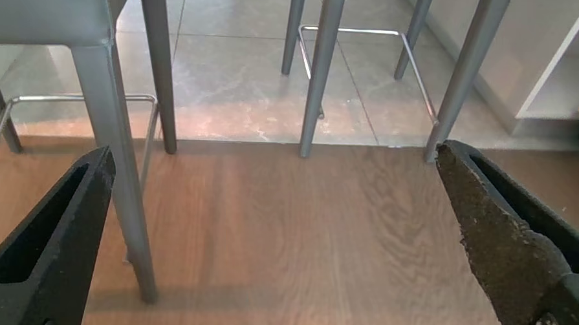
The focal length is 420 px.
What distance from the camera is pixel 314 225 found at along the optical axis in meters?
0.93

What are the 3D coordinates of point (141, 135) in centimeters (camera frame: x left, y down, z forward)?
(39.0, -7.1, 106.2)

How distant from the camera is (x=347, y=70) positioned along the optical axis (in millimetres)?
1408

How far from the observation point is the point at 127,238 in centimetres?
60.3

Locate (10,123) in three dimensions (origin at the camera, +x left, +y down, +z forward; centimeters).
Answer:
(64.3, -9.0, 89.7)

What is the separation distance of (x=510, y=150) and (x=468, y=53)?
0.41 m

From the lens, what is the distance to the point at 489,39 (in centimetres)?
89.8

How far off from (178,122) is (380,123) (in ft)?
1.87

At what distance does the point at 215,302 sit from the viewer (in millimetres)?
760

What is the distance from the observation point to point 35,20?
1.195ft

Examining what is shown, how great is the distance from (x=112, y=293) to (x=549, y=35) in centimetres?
112.7

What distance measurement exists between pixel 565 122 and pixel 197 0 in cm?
134.9

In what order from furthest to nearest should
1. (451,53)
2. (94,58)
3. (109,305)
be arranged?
(451,53), (109,305), (94,58)

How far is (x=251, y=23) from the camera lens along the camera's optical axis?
1588mm

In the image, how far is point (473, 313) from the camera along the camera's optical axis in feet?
2.71

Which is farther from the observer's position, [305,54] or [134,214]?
[305,54]

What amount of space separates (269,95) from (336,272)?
61.2cm

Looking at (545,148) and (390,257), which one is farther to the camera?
(545,148)

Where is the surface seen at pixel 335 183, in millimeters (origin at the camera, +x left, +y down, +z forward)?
(-108, 51, 1027)

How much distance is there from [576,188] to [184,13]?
1.38 metres

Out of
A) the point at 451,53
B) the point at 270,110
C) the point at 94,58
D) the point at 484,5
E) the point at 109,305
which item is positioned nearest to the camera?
the point at 94,58

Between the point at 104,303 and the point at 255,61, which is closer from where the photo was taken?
the point at 104,303

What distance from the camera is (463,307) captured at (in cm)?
83.0
